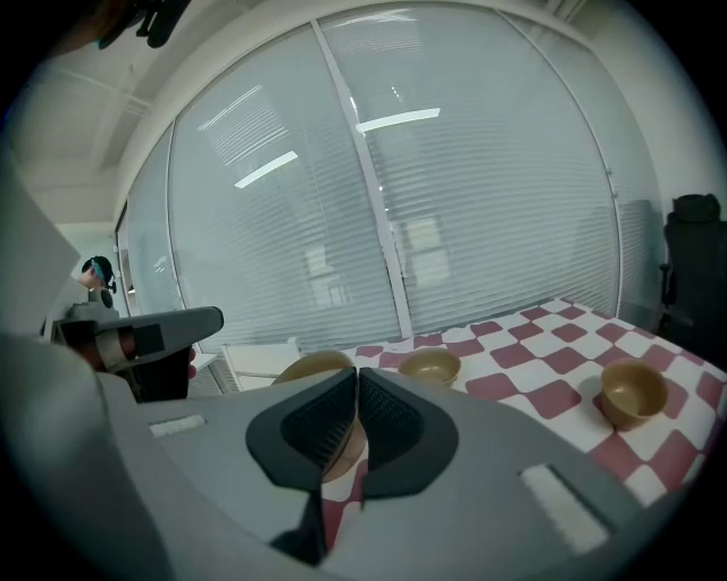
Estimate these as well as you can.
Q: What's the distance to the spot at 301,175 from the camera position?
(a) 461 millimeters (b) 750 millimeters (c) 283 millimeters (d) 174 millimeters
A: a
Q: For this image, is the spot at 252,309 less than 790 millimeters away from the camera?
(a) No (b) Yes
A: b
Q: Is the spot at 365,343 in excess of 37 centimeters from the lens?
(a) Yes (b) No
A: a
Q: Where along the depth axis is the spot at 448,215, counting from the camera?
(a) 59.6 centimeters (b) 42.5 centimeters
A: b
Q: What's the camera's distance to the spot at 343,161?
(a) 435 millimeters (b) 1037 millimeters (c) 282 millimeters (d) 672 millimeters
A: a
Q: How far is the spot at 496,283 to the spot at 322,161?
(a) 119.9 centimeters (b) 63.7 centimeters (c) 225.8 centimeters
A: b
